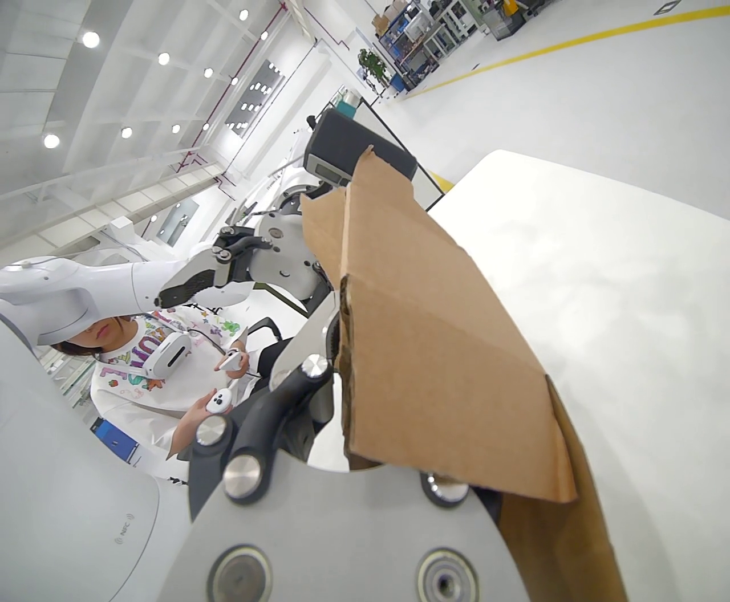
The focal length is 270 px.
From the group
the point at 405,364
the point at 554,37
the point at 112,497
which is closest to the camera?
the point at 405,364

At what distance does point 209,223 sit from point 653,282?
6459 mm

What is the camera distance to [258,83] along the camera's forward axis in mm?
5059

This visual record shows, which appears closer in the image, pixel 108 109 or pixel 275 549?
pixel 275 549

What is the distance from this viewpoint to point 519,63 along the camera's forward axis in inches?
73.57

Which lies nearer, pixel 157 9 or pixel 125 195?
pixel 157 9

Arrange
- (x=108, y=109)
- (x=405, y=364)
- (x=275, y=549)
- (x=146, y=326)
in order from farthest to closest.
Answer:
1. (x=108, y=109)
2. (x=146, y=326)
3. (x=405, y=364)
4. (x=275, y=549)

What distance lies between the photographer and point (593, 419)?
0.20 meters

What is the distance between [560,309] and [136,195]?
658.0cm

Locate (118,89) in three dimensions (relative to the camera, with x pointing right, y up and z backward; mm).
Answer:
(-3605, 2914, -3661)

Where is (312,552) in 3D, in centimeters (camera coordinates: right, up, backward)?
(-0.9, -4.9, -4.7)

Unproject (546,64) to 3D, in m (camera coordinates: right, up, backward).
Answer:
(1.169, 1.404, -1.597)

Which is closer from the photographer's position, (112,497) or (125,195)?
(112,497)

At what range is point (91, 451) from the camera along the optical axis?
352 millimetres

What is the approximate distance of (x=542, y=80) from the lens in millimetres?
1528

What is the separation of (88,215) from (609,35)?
655.3 centimetres

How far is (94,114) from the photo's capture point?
11.954 ft

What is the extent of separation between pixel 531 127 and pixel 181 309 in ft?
5.97

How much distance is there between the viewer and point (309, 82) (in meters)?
4.73

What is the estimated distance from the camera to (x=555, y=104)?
132.8 cm

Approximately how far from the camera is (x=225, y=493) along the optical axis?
0.05 meters

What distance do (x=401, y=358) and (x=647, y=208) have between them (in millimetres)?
341

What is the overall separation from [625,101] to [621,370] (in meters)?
1.47
